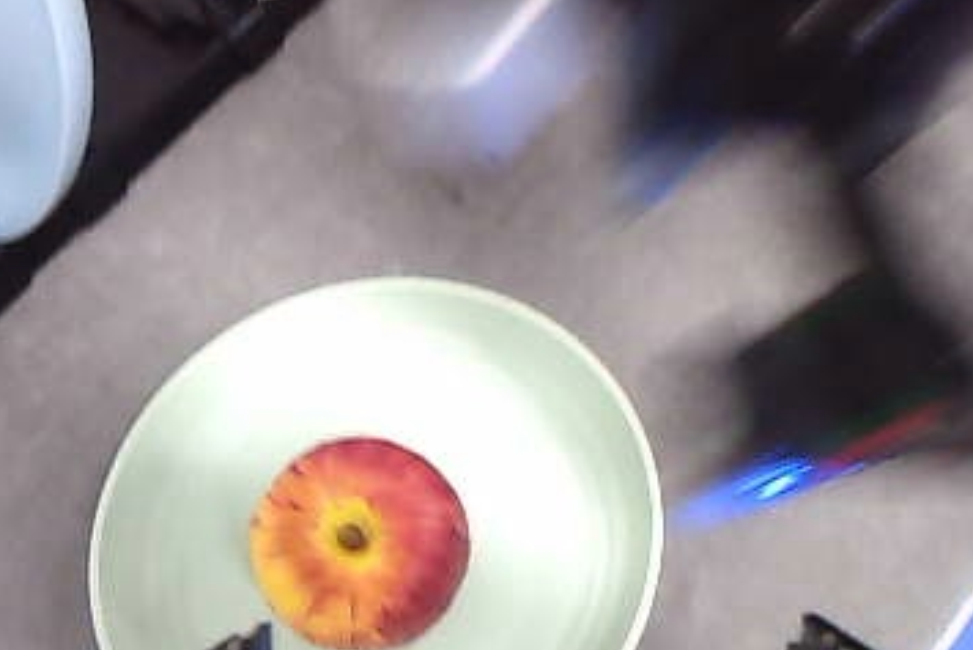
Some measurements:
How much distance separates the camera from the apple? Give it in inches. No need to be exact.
The apple has a depth from the camera of 15 inches.

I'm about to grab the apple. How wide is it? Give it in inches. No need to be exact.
A grasp on the apple requires a jaw opening of about 3 inches.

